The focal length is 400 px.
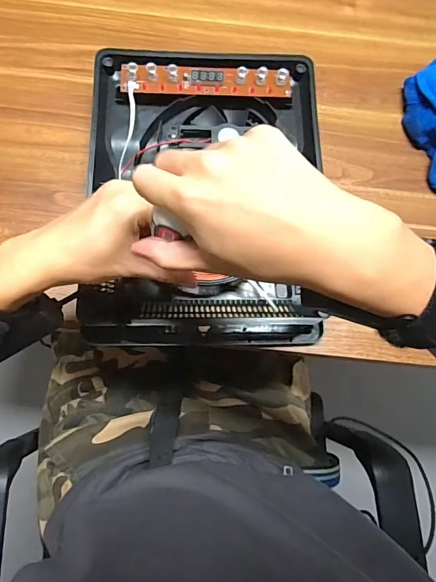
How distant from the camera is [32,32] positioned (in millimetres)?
547

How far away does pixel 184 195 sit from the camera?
0.707 ft

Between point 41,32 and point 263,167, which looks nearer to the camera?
point 263,167

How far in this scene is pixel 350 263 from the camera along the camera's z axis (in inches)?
8.40

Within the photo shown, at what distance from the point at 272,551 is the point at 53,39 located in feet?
2.189

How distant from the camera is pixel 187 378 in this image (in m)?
0.665

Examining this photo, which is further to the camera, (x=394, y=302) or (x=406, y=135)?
(x=406, y=135)

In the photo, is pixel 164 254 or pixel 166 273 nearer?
pixel 164 254

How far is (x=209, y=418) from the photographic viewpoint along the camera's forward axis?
606 mm

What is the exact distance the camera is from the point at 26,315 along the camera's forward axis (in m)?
0.335

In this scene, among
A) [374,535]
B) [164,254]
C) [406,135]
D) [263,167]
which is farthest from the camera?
[406,135]

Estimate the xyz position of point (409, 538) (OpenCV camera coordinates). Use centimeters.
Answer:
(23.4, 30.3, 52.7)

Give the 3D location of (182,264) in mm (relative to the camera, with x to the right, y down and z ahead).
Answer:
(-23, -18, 255)

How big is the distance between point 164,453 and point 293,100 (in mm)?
487

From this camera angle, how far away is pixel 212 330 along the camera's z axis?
0.473 meters

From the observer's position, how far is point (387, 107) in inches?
22.66

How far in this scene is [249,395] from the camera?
0.632m

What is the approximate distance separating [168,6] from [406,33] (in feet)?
1.202

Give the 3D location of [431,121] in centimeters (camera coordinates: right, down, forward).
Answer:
(28.2, -22.7, 53.7)

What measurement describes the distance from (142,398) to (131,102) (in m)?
0.428

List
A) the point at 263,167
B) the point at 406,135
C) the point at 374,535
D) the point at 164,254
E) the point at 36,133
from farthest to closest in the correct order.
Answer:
1. the point at 406,135
2. the point at 36,133
3. the point at 374,535
4. the point at 164,254
5. the point at 263,167

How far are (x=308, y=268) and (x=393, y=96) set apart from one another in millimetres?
487

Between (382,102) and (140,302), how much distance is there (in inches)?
17.74
